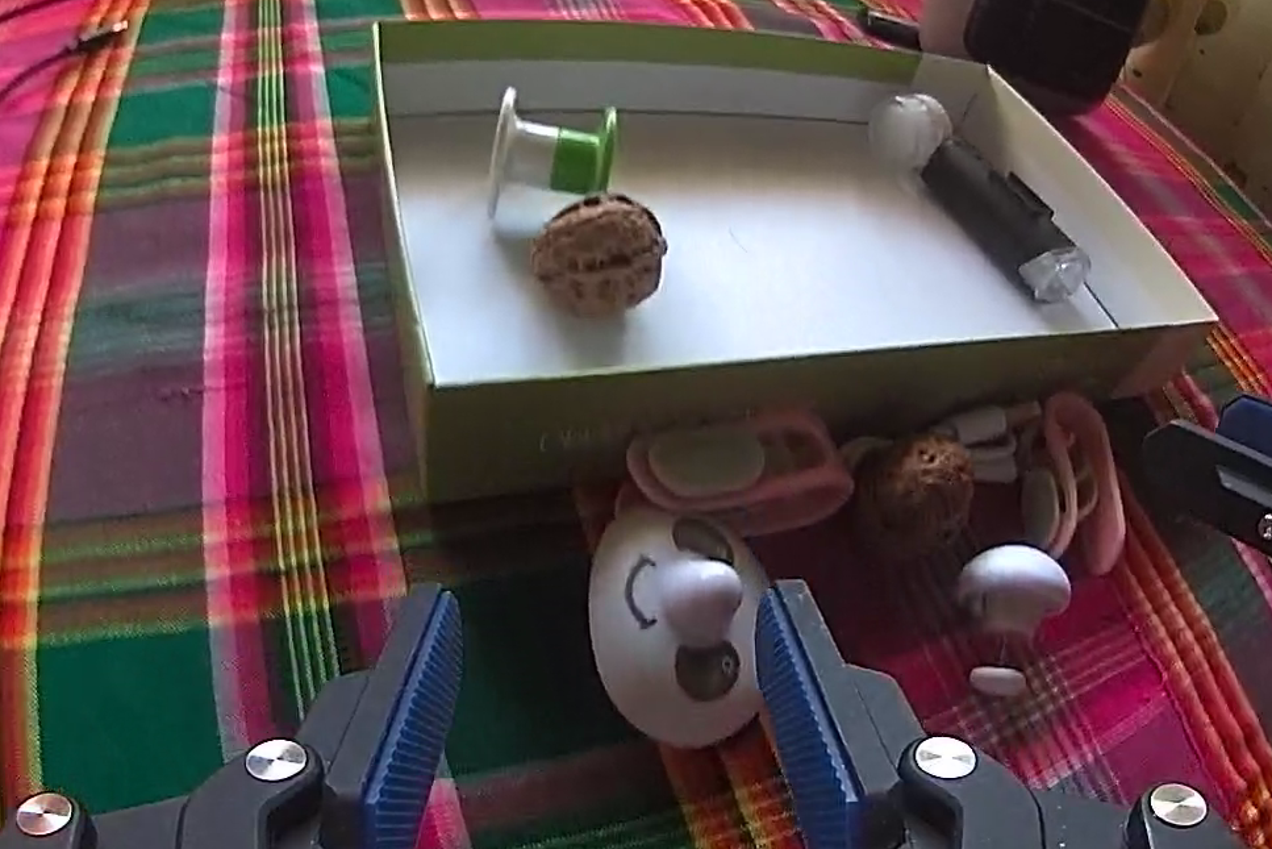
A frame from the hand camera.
I'm curious how wide the walnut at 601,253 is.
=> 1.2 in
Give me the range from the camera to the walnut at 601,253.
=> 7.1 in
